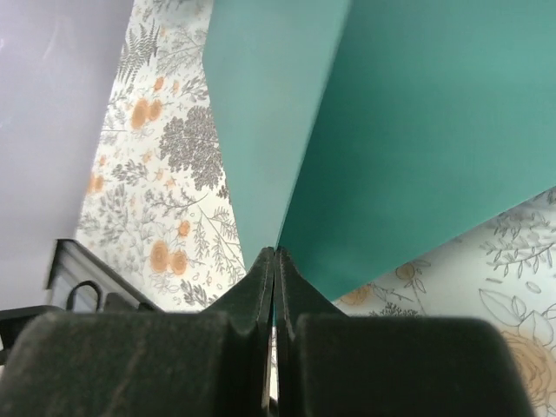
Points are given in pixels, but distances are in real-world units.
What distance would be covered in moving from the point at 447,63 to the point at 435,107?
27 millimetres

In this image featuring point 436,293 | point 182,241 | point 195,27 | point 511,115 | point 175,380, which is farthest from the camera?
point 195,27

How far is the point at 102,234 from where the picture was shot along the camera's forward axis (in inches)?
20.34

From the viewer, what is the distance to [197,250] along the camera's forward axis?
372 mm

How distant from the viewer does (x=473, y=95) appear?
197mm

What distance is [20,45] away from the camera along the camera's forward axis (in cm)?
49.6

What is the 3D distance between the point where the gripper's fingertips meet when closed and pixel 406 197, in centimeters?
10.4

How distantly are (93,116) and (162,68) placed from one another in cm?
20.2

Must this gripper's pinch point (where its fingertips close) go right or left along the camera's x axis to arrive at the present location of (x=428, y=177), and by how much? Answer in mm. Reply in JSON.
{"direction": "right", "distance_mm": 92}

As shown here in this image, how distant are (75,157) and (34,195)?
0.088 meters

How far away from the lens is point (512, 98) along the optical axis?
18.9 cm

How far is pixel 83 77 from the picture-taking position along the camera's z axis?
1.854ft

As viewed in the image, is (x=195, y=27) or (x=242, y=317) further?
(x=195, y=27)

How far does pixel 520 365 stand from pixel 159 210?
1.256 feet

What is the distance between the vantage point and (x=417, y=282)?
225 millimetres

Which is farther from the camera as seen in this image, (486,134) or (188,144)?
(188,144)

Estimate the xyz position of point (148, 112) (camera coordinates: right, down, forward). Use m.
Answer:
(-0.184, -0.141, 0.480)

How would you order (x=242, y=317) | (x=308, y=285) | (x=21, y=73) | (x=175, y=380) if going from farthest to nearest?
(x=21, y=73)
(x=308, y=285)
(x=242, y=317)
(x=175, y=380)

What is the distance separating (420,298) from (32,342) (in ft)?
0.749

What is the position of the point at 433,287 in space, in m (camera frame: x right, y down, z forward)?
(0.100, 0.049, 0.219)

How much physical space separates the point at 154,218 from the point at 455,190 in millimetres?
352

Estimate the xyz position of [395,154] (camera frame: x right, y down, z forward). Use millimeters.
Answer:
(74, -36, 214)

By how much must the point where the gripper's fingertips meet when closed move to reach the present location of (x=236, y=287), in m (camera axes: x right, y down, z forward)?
(-0.010, 0.002, -0.053)

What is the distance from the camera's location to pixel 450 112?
202 millimetres

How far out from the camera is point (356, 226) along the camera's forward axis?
21.4cm

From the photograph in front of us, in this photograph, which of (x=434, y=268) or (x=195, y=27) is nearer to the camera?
(x=434, y=268)

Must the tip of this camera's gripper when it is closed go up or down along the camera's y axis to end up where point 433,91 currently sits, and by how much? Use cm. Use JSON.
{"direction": "up", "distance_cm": 9.2}
